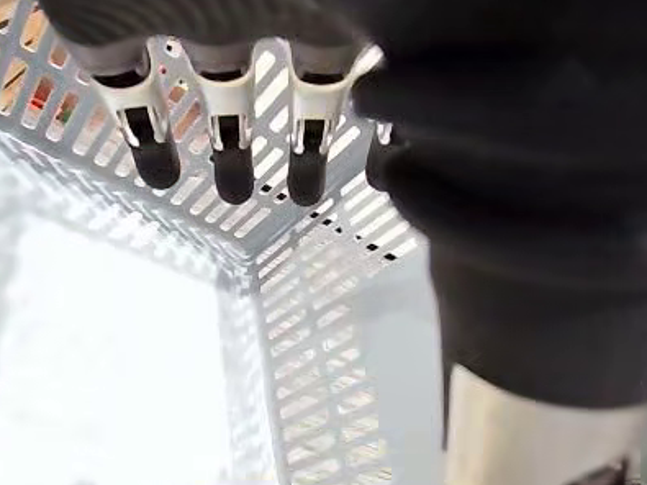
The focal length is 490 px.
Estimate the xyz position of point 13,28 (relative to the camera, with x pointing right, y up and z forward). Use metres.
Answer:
(-0.153, 0.105, 0.251)

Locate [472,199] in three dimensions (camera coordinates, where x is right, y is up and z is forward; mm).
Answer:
(18, 5, 63)

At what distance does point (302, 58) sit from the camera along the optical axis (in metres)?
0.150

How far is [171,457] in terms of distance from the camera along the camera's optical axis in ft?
0.819

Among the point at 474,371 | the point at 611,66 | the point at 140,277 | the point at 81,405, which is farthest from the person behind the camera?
the point at 140,277

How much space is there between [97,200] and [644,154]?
31.4 cm

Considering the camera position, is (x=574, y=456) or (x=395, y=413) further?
(x=395, y=413)

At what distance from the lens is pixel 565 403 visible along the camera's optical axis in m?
0.068

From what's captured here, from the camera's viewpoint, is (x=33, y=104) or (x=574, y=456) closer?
(x=574, y=456)

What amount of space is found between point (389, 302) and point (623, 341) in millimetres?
222

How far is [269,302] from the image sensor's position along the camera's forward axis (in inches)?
14.01

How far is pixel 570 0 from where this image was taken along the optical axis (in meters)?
0.052

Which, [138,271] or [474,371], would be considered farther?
[138,271]

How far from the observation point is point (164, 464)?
0.244 meters

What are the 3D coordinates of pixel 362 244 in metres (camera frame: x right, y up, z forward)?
(0.024, -0.002, 0.314)

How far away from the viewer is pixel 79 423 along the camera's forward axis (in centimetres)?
22.5

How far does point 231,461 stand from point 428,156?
0.851 feet

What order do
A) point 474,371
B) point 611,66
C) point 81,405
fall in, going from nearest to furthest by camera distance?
point 611,66 < point 474,371 < point 81,405

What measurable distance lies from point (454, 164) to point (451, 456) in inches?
2.05

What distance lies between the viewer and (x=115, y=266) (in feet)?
0.970

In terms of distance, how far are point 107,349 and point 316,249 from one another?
151 millimetres

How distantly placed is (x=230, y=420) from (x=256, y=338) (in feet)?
0.225

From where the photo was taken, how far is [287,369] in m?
0.318
